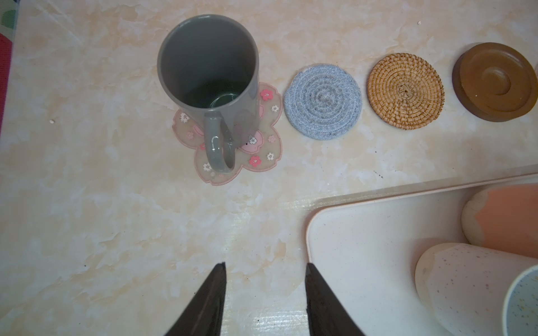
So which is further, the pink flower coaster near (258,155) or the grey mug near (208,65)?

the pink flower coaster

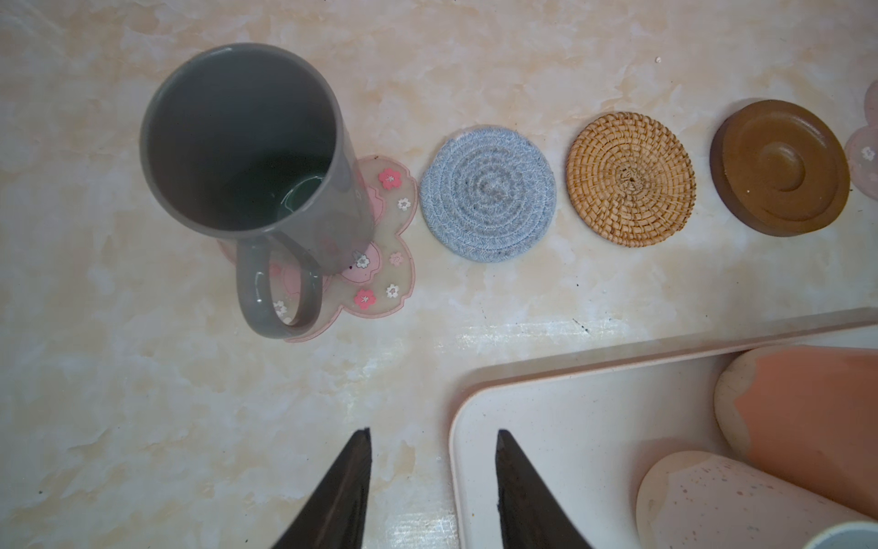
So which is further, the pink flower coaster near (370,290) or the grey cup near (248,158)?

the pink flower coaster

